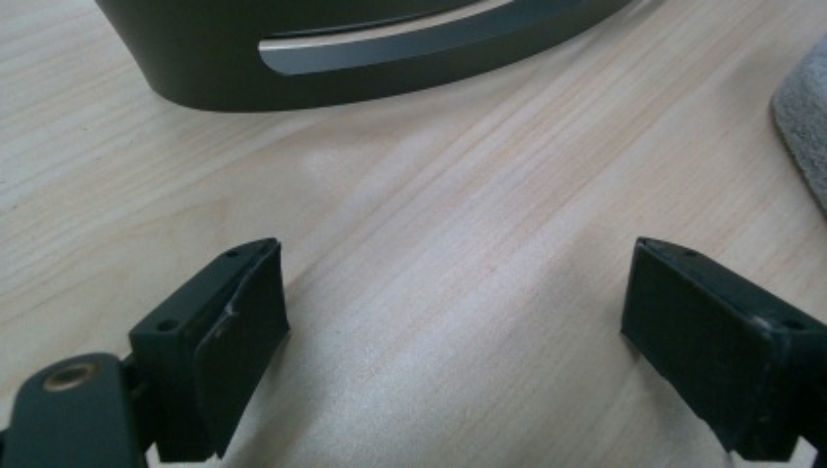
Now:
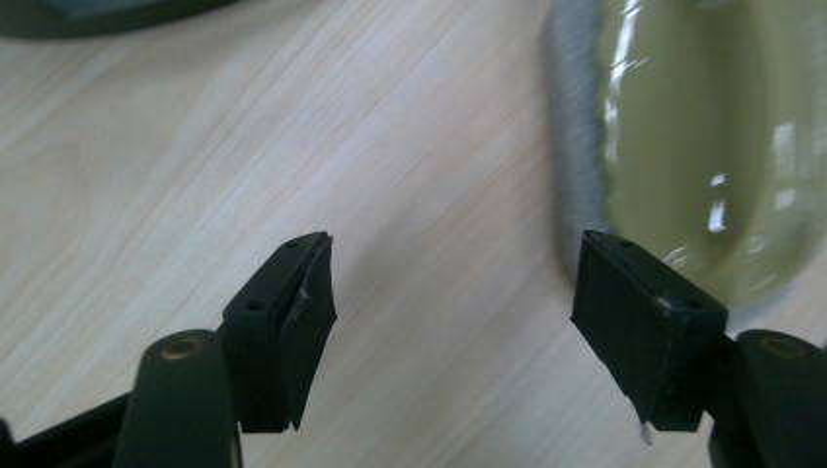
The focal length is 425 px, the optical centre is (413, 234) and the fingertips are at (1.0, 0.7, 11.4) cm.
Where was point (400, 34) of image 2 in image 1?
[606, 118]
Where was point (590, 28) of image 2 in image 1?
out of view
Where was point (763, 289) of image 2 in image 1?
out of view
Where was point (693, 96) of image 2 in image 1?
out of view
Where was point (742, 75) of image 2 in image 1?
out of view
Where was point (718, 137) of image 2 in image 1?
out of view
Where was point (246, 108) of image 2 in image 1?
[432, 176]
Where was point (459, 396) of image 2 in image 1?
out of view
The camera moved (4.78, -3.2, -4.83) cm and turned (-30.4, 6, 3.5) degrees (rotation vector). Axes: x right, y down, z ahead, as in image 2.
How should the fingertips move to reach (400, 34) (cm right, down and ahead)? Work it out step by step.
Match in image 1: (606, 118)
Lens distortion: small
Without the rotation = (606, 118) rotated by (30.4, -6, -3.5) degrees = (597, -201)
Disparity in y = -201 - 34 = -235 px
Pixels from centre = -201 - 234 = -435 px
Depth = (focal length * move down - pixels from centre * move ahead) / disparity = (425 * (-3.2) - (-435) * (-4.83)) / (-235) = (-1360 - 2101.05) / (-235) = -3461.05 / (-235) = 14.7 cm
Right of the camera = (x - centre x) * depth / focal length = (400 - 413) * 14.7 / 425 = -0.4 cm
Down from the camera = (y - centre y) * depth / focal length = (34 - 234) * 14.7 / 425 = -6.9 cm
Offset = (right, down, depth) - fingertips = (-0.4, -6.9, 14.7) - (1.0, 0.7, 11.4) = (-1.4, -7.6, 3.3) cm
If I closed now, would that point be between the fingertips? no
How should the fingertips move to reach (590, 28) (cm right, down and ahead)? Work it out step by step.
Match in image 1: out of view, so can't triangulate
Estimated depth ≈ 13.6 cm
Right of the camera = (x - centre x) * depth / focal length = (590 - 413) * 13.6 / 425 = 5.7 cm
Down from the camera = (y - centre y) * depth / focal length = (28 - 234) * 13.6 / 425 = -6.6 cm
Offset = (right, down, depth) - fingertips = (5.7, -6.6, 13.6) - (1.0, 0.7, 11.4) = (4.7, -7.3, 2.2) cm
If I closed now, would that point be between the fingertips? no
